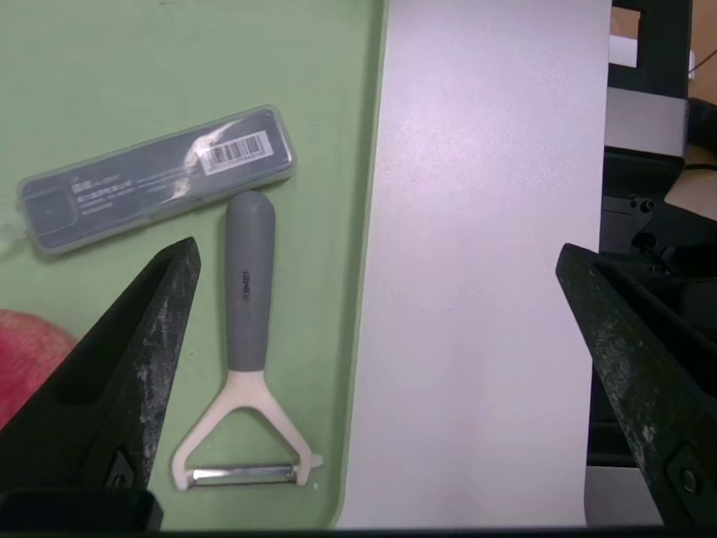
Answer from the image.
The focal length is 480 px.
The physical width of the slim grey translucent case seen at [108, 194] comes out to 1.4 inches.
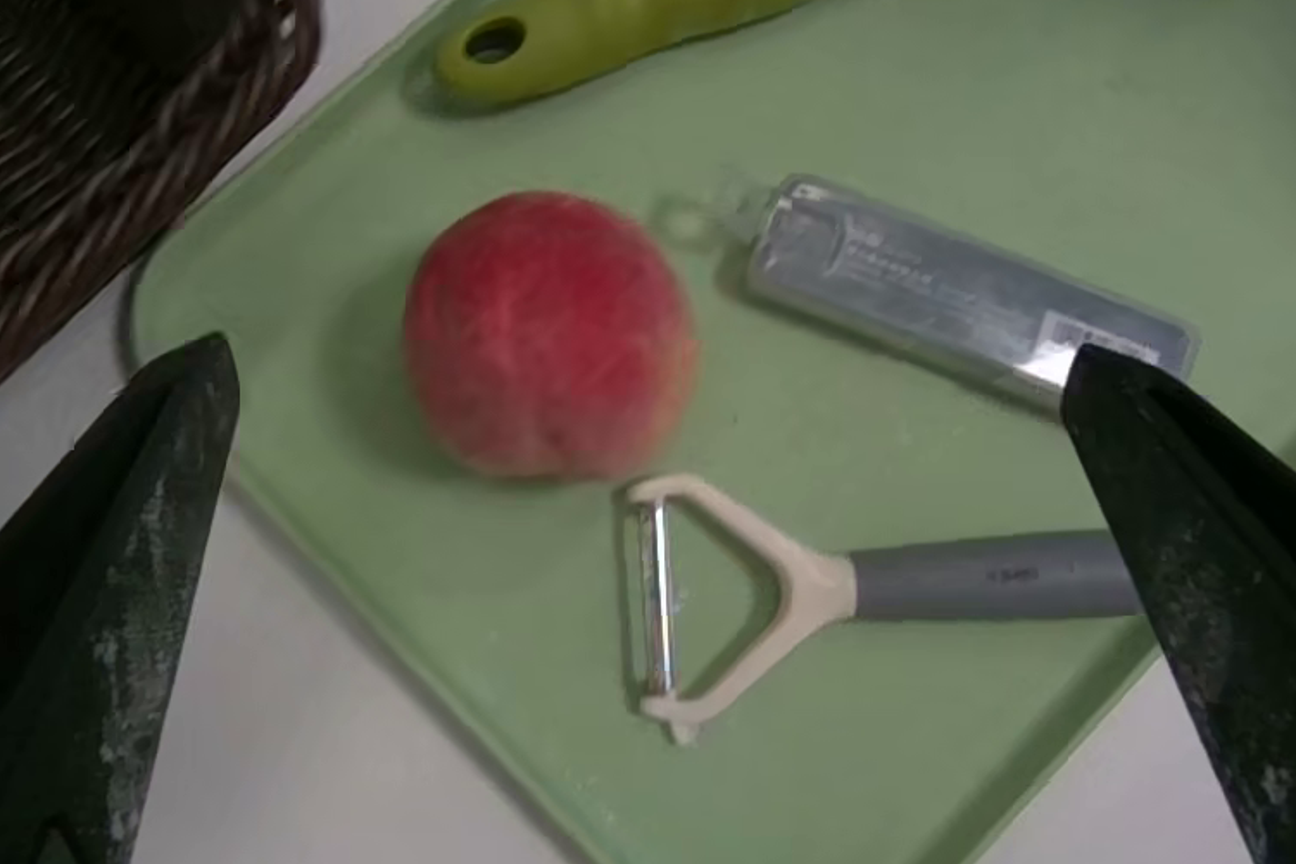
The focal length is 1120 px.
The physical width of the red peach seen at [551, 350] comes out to 2.7 inches.
